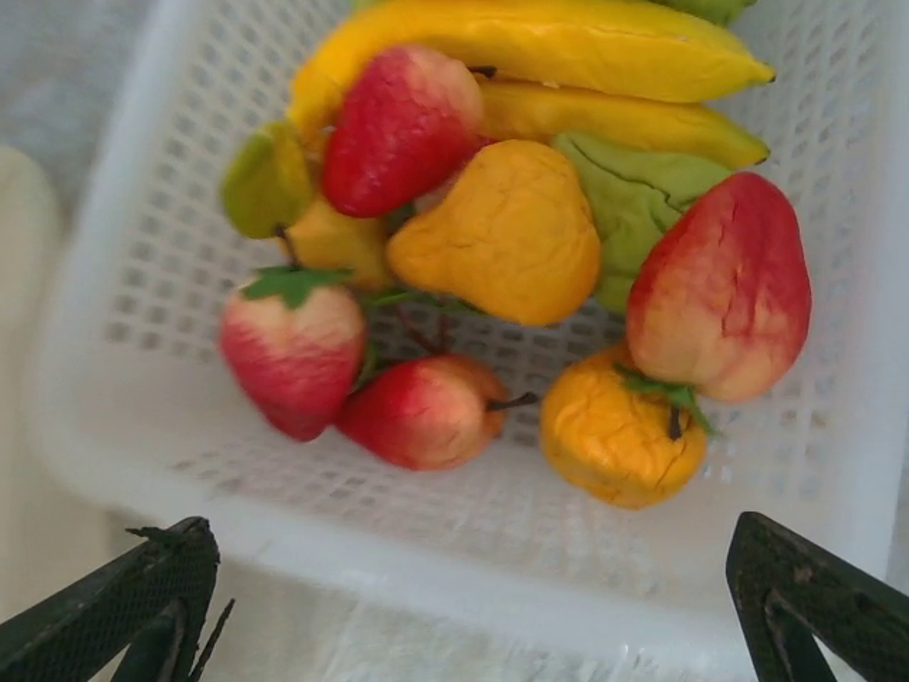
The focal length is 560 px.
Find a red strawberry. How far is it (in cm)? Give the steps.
Pixel: (294, 348)
Edges: (253, 280), (343, 400)
Apparent size = √((343 - 253)² + (400 - 280)²) = 150 px
Actual size ≈ 5.5 cm
Depth = focal length · actual size / apparent size = 560 · 5.5 / 150 = 20.5 cm
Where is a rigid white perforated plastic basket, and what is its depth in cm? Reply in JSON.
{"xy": [127, 284], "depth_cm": 20.0}
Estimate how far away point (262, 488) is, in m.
0.182
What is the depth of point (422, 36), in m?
0.225
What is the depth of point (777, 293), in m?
0.169
